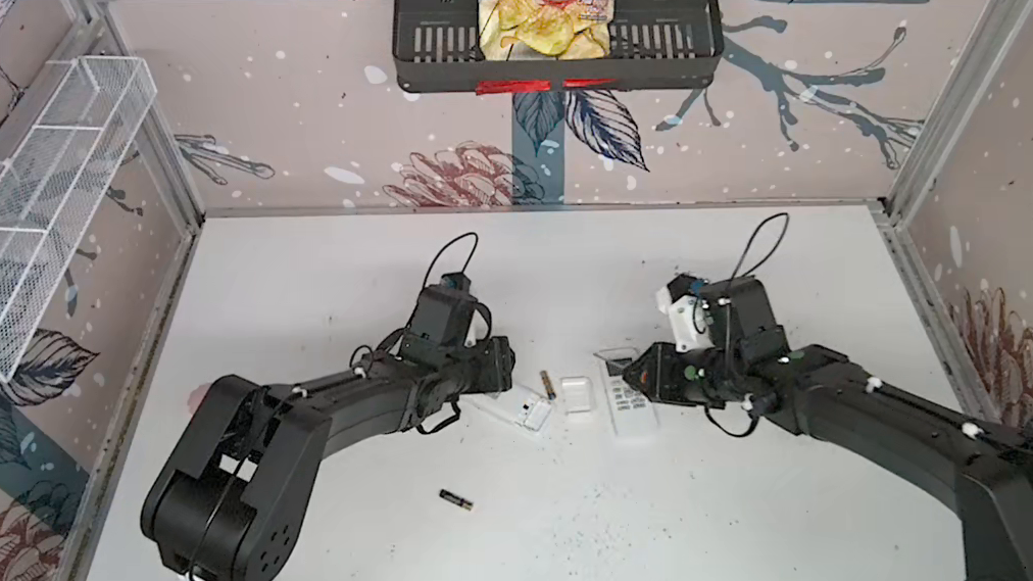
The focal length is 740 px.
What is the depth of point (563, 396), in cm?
101.1
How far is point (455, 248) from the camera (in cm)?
78.1
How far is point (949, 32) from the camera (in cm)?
104.1
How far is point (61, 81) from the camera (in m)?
0.885
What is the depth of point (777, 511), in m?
0.895
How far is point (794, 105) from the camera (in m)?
1.140
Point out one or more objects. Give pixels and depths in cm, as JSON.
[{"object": "white battery cover", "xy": [575, 394], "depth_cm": 101.3}, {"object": "white wire mesh shelf", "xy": [14, 229], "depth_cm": 78.5}]
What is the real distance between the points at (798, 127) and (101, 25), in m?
1.021
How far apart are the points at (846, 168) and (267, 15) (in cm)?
93.0
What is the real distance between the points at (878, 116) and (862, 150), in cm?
6.6
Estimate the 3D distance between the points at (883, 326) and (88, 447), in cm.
112.2
